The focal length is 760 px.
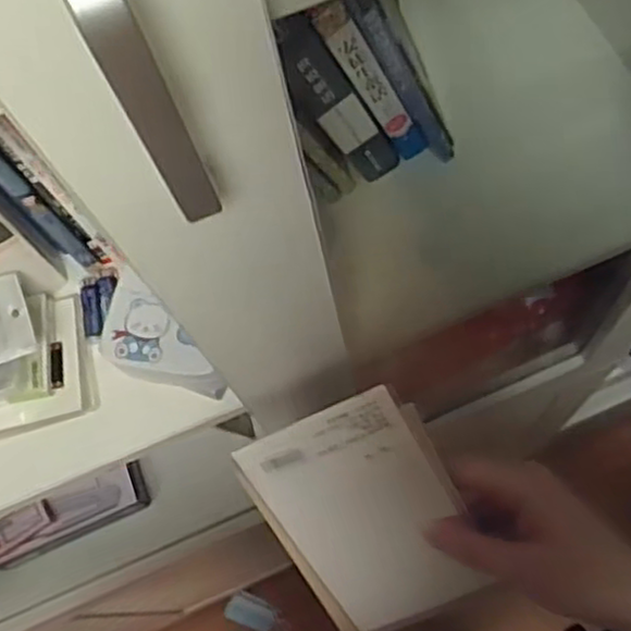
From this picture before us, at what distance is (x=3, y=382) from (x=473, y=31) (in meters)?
0.595

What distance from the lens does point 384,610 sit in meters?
0.441

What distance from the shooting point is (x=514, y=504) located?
0.390 metres

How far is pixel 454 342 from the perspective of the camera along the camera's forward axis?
0.943 metres

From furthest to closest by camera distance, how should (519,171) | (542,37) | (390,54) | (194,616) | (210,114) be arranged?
1. (194,616)
2. (519,171)
3. (542,37)
4. (390,54)
5. (210,114)

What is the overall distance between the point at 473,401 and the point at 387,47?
62.1cm

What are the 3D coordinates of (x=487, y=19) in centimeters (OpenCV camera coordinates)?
(18.4, -31.7, 78.8)

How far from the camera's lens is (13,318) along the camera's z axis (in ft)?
1.724

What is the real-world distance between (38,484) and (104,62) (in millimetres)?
494

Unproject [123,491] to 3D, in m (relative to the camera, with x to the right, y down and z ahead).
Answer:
(-0.209, 0.191, 0.866)

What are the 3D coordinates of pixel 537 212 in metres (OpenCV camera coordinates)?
(0.240, -0.111, 0.807)

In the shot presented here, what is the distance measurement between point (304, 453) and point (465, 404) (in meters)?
0.624

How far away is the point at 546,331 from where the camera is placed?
0.860 metres

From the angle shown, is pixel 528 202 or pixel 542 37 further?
pixel 528 202

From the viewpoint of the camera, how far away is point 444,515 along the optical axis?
0.412 m

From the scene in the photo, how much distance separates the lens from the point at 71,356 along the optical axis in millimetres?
567

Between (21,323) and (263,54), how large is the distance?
14.82 inches

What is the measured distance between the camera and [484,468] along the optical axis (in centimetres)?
39.7

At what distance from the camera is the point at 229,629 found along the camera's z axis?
1.449 metres

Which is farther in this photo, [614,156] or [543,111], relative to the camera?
[543,111]

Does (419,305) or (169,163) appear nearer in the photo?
(169,163)

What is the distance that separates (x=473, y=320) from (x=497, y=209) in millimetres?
137

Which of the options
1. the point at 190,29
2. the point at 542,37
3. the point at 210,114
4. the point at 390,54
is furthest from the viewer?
the point at 542,37
